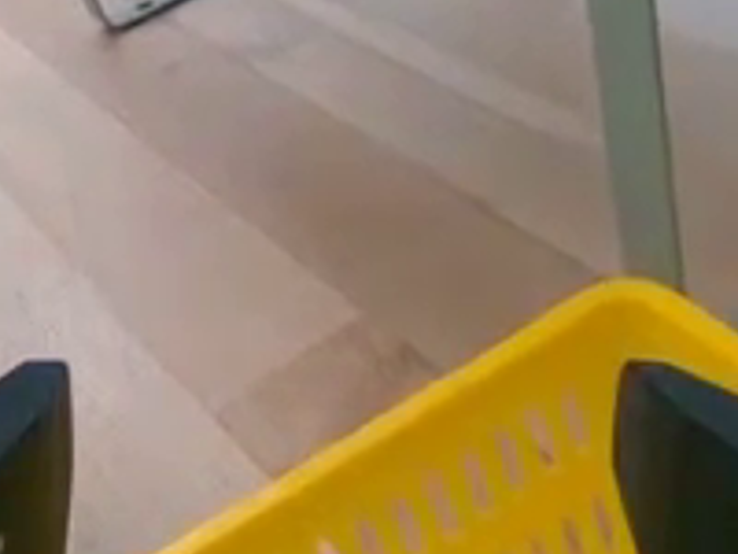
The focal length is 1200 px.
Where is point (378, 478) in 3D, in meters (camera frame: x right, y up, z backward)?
(0.001, -0.032, -0.194)

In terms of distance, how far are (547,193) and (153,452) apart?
0.125 metres

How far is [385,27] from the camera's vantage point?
418mm

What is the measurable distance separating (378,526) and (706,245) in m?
0.135

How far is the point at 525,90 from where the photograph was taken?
14.49 inches

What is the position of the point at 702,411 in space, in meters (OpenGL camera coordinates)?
(0.025, -0.010, -0.095)

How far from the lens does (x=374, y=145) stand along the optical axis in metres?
0.362

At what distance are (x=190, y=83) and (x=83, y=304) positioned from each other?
4.64 inches

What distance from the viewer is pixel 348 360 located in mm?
290

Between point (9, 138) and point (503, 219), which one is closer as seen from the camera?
point (503, 219)

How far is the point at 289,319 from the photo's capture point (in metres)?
0.307

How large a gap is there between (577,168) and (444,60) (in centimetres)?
7.9

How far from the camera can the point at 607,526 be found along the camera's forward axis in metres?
0.223

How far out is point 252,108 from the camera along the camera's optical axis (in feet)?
1.294

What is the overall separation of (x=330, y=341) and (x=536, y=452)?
98mm

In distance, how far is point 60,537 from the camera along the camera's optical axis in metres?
0.101

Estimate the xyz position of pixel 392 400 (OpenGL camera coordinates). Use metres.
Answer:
(0.005, -0.028, -0.278)

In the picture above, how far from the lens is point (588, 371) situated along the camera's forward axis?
0.681 feet
